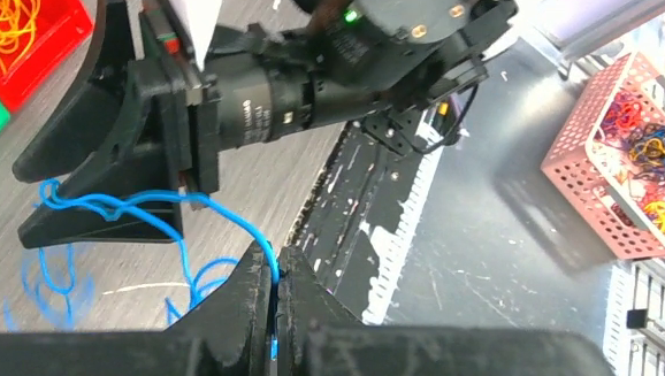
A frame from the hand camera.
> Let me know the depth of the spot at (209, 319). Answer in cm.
8.4 centimeters
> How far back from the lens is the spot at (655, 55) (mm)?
1080 millimeters
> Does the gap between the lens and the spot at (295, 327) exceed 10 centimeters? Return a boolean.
False
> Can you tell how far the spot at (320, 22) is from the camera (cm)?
22.5 centimeters
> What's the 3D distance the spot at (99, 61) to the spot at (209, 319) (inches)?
7.8 inches
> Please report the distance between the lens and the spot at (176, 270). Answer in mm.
457 millimeters
